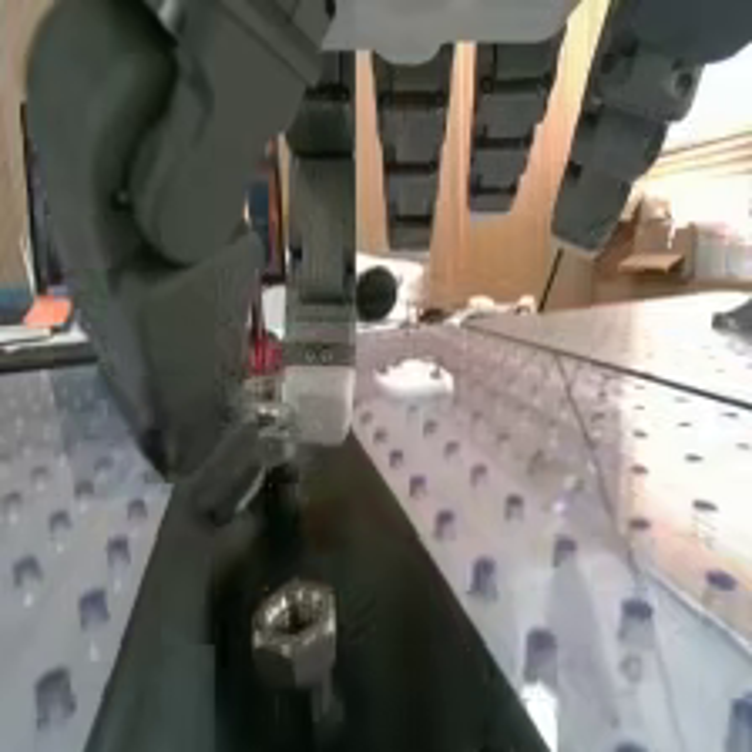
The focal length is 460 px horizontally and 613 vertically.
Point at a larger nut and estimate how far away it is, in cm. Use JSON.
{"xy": [293, 639], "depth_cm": 6.9}
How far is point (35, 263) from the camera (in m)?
0.992
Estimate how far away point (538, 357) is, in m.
0.337
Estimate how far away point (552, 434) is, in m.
0.199
